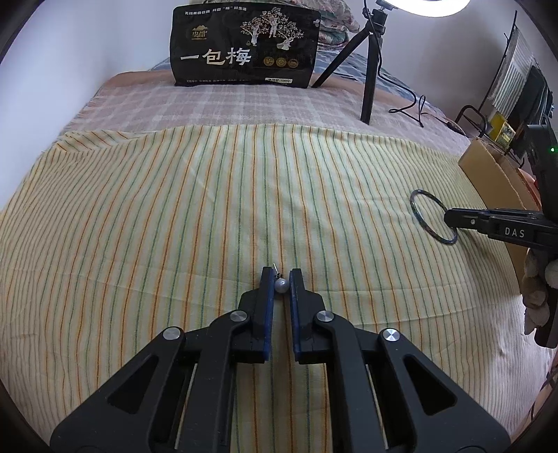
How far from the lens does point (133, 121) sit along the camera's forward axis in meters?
0.194

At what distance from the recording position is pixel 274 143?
194 mm

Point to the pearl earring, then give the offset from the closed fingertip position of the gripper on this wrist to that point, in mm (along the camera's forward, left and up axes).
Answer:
(281, 285), offset (-16, -1, -1)

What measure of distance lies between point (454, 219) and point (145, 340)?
272 mm

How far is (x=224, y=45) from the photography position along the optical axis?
0.237 metres

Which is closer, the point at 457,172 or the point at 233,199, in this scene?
the point at 233,199

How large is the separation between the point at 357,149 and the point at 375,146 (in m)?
0.032

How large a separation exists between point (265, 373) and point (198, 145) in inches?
7.10

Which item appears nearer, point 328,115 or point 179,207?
point 179,207

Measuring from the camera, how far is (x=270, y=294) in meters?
0.095

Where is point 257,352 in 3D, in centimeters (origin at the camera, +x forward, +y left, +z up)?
(6.6, 0.8, -4.7)

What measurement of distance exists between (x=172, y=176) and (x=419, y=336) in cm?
21.6

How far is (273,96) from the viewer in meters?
0.270

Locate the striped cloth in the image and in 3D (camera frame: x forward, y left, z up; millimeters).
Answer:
[209, 208], at (139, 48, 8)

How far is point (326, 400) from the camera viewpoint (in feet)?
0.267

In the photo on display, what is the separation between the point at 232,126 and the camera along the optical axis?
0.654ft

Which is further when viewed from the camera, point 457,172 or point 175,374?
point 457,172

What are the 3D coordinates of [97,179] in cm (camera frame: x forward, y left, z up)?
(13.5, 16.0, 3.6)

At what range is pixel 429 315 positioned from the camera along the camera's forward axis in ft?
0.378
